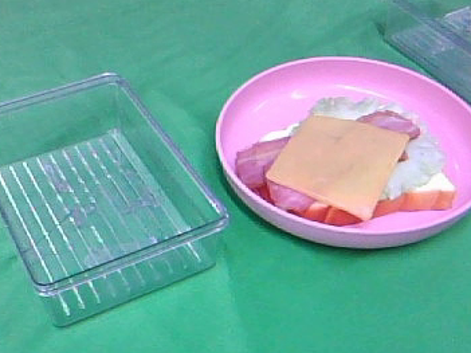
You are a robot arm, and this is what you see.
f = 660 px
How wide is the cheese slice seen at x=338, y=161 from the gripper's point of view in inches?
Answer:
3.1in
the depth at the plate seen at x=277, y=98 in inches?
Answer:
22.6in
